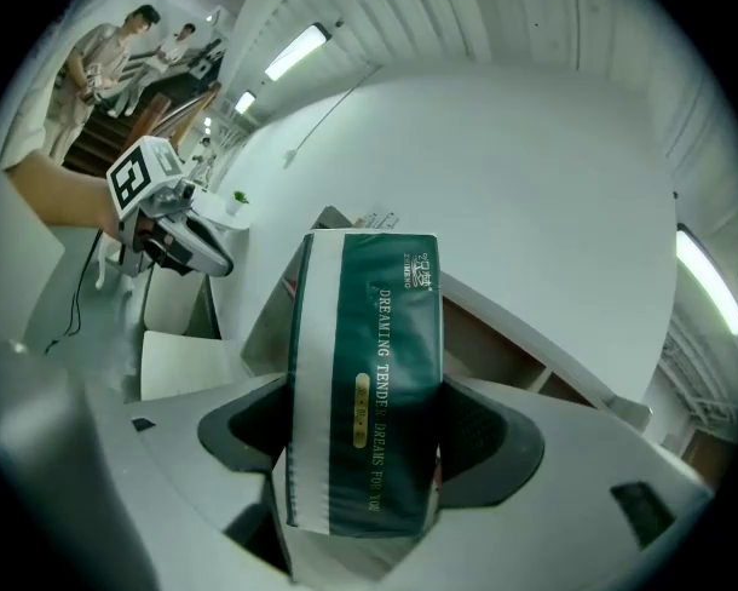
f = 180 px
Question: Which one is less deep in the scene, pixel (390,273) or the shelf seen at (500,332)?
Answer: I'd say pixel (390,273).

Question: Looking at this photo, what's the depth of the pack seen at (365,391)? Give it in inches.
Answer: Around 3.6in.

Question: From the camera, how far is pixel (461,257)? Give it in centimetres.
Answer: 42.9cm from the camera.

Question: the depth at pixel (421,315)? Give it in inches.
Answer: It's 3.8in away.

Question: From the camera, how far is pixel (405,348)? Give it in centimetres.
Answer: About 9.5cm from the camera.

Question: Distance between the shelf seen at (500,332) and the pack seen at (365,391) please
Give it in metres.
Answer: Approximately 0.273m.

